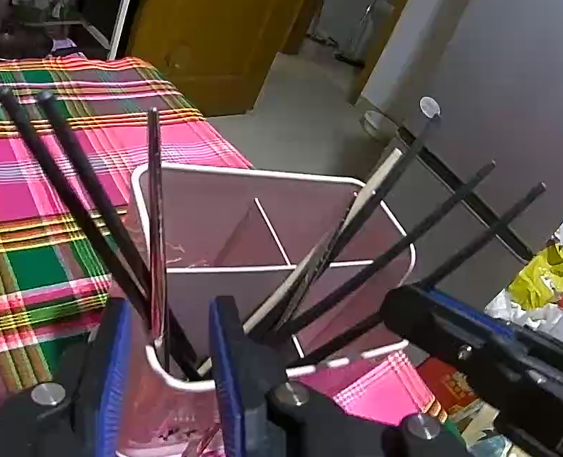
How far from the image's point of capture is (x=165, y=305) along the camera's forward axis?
0.149m

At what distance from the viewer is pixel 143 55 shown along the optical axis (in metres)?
1.446

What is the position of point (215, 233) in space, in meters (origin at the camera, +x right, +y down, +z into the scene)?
(-0.035, 0.003, 0.232)

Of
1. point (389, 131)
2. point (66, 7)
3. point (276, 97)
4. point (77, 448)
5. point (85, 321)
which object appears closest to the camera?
point (77, 448)

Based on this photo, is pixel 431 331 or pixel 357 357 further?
pixel 357 357

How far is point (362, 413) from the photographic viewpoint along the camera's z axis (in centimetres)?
30.9

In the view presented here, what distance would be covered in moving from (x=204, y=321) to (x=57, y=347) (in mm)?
113

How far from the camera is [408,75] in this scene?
2.687 meters

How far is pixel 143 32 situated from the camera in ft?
4.471

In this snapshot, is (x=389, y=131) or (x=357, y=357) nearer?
(x=357, y=357)

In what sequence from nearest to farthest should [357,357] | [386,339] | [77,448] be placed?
1. [77,448]
2. [357,357]
3. [386,339]

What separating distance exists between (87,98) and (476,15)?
0.890 meters

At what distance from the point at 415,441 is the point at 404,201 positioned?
109.4cm

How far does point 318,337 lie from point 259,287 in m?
0.092

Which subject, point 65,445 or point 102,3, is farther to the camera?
point 102,3

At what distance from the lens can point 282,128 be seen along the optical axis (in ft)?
7.289

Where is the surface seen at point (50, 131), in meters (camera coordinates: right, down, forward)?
(-0.224, -0.095, 0.379)

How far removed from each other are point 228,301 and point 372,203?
0.100 meters

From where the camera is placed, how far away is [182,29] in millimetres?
1477

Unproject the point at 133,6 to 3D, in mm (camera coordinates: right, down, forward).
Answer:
(-479, -777, 1314)

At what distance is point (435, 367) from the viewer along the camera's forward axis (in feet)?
4.118

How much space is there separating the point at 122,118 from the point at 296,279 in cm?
33.3

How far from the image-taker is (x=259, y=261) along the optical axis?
22.9 cm
